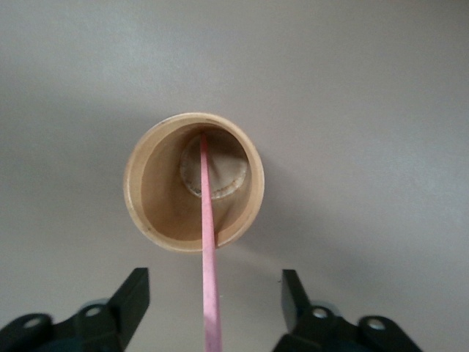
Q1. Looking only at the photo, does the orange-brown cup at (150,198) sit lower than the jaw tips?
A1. No.

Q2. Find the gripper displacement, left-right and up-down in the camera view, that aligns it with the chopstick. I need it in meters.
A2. 0.004 m to the left and 0.018 m up, roughly.

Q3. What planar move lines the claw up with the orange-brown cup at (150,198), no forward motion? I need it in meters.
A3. About 0.045 m to the left and 0.043 m up.

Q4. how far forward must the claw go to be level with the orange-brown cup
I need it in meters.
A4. I'd say 0.026 m.

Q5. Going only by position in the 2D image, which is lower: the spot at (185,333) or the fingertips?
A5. The spot at (185,333) is lower in the 2D image.

